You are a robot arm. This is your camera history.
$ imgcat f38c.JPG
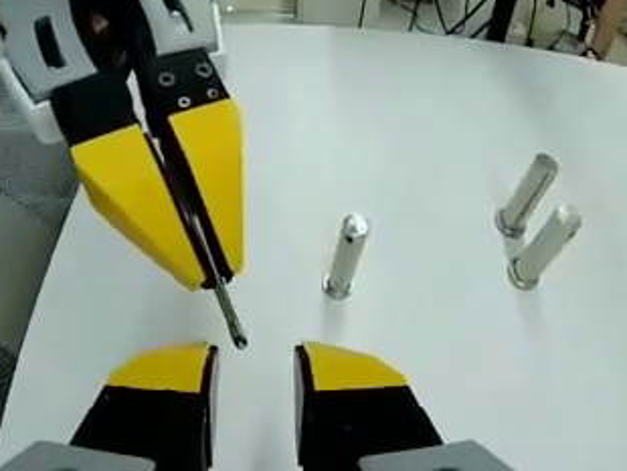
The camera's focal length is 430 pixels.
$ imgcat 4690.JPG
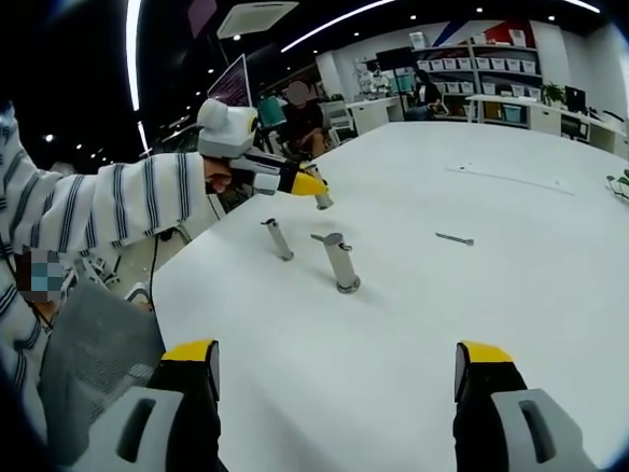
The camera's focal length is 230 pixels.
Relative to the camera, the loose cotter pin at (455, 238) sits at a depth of 24.4 centimetres.
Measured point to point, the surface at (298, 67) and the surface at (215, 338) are 651.3 centimetres apart.
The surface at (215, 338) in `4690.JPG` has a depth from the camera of 23.6 centimetres.
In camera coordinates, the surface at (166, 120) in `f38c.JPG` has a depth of 10.9 centimetres.
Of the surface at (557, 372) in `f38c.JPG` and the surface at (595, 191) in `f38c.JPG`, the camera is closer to the surface at (557, 372) in `f38c.JPG`.
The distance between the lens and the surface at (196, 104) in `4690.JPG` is 425.6 centimetres.
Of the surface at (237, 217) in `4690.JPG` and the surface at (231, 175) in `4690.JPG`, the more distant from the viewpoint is the surface at (237, 217) in `4690.JPG`.
